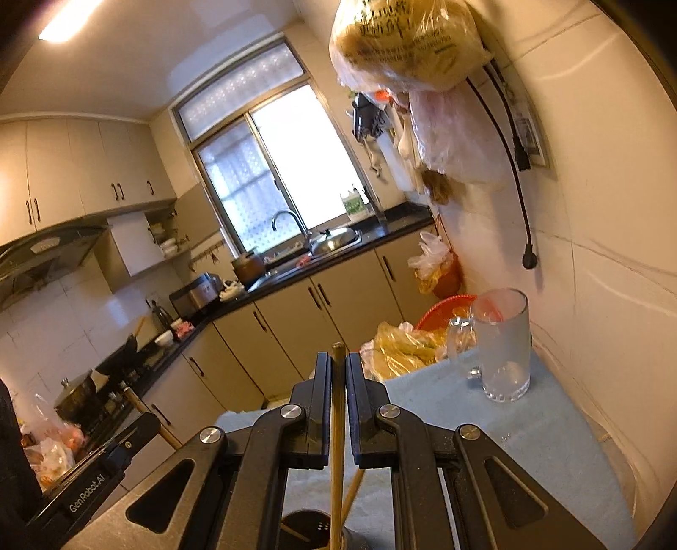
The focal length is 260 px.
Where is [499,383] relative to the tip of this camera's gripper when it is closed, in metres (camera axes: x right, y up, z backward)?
(0.234, -0.093, -0.168)

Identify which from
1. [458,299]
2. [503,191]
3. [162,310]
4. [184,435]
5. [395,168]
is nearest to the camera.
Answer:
[503,191]

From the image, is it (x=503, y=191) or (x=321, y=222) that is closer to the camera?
(x=503, y=191)

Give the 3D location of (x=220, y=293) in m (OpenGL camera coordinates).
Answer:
(-0.762, -0.010, -1.633)

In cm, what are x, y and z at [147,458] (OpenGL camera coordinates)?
(-78.2, -70.0, -70.9)

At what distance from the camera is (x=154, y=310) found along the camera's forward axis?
1557 millimetres

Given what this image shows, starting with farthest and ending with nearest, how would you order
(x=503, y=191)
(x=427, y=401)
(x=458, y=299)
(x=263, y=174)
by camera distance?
(x=263, y=174), (x=458, y=299), (x=503, y=191), (x=427, y=401)

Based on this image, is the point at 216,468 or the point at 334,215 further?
the point at 334,215

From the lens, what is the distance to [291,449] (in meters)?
0.065

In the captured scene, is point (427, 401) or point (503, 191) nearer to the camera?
point (427, 401)

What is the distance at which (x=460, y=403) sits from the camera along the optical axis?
341 mm

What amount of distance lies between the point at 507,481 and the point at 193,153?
2.430 metres

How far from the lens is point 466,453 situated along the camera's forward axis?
53 mm

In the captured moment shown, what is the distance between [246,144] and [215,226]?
707 millimetres

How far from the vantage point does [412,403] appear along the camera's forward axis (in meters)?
0.390

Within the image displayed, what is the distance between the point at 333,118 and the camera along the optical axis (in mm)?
1543

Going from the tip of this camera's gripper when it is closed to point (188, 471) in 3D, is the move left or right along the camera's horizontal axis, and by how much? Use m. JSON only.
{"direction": "left", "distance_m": 0.040}

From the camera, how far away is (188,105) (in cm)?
160.2

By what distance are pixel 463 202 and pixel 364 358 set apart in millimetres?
603

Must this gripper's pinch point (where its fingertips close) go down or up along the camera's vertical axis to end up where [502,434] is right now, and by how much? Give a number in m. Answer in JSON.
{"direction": "down", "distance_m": 0.153}

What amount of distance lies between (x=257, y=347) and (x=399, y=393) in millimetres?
1305

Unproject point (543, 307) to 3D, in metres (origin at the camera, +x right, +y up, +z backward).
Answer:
(0.477, -0.036, -0.450)

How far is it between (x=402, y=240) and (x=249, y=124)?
1501 mm

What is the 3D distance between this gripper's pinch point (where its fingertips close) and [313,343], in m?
1.431

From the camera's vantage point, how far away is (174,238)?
1.838 metres

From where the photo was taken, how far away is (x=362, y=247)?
129.4 centimetres

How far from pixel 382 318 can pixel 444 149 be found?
1.099 m
